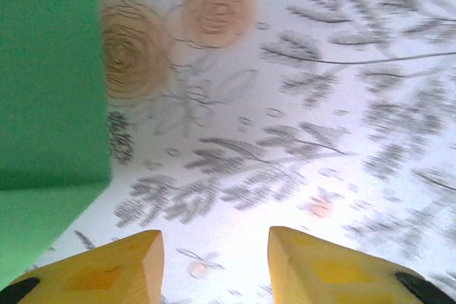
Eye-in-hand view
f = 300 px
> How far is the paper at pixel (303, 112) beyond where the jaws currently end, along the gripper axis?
54 mm
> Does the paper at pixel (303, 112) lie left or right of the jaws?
Right
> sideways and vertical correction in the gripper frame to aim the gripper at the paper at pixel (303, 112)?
39 mm right / 22 mm up
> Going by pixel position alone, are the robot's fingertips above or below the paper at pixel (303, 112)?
Below
